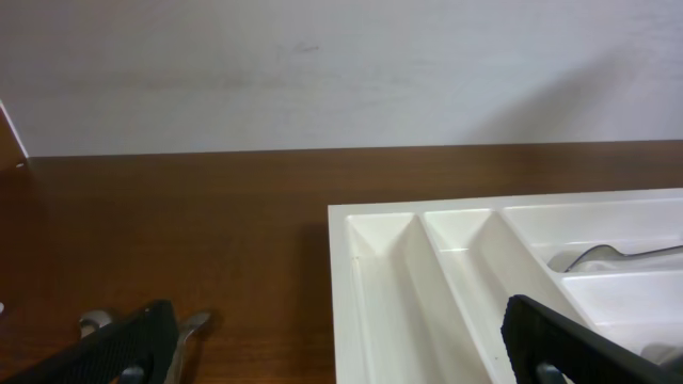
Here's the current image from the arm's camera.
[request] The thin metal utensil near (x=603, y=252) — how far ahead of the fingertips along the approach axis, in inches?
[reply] 8.9 in or so.
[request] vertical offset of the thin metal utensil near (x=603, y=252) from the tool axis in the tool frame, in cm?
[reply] The TCP, moving up or down in the gripper's own frame to center on the thin metal utensil near (x=603, y=252), needs to go 14.3 cm down.
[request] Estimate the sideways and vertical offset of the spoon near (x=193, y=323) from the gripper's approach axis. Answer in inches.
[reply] The sideways and vertical offset from the gripper's axis to the spoon near (x=193, y=323) is 5.0 in to the left and 6.1 in down.
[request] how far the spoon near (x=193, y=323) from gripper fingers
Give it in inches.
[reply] The fingertips are 9.6 in from the spoon near (x=193, y=323).
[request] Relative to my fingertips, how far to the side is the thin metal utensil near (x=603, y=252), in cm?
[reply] It's 27.4 cm to the right.
